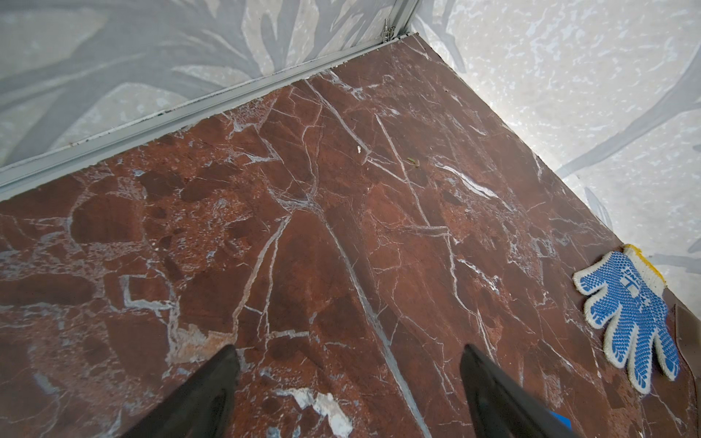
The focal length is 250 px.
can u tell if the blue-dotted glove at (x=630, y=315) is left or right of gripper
Right.
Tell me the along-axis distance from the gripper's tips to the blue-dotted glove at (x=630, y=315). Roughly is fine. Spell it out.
One hundred sixty-seven millimetres.
